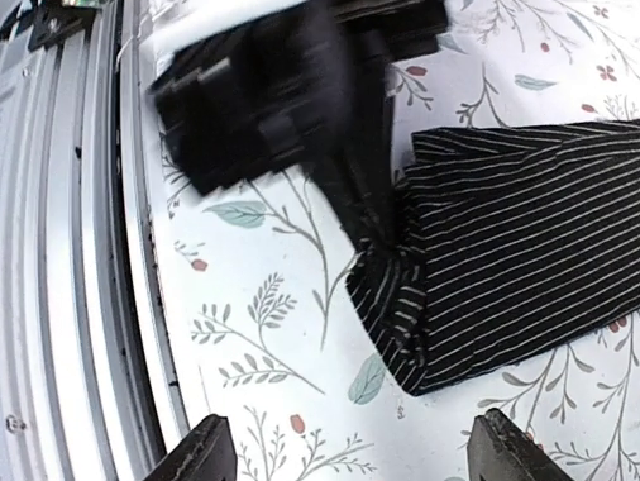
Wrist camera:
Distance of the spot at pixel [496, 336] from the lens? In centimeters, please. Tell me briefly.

Measured from the camera, the spot at pixel [496, 336] is 16.3 centimeters away.

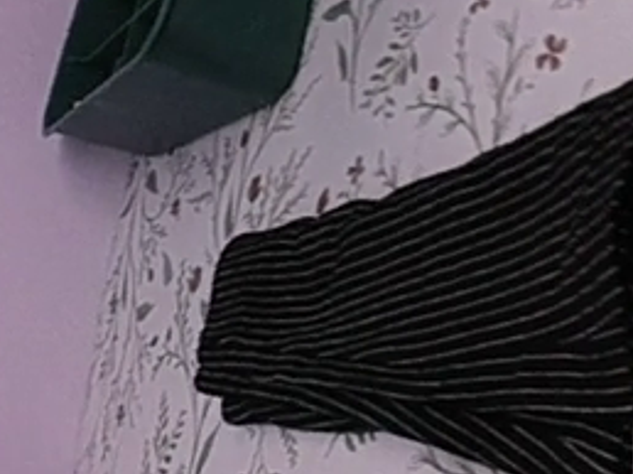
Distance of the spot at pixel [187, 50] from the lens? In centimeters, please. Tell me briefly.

Measured from the camera, the spot at pixel [187, 50] is 40.1 centimeters away.

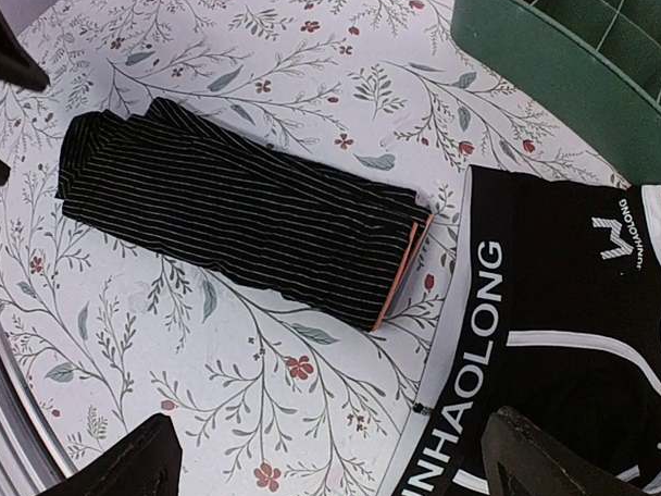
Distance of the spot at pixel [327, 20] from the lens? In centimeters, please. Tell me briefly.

Measured from the camera, the spot at pixel [327, 20] is 29.0 centimeters away.

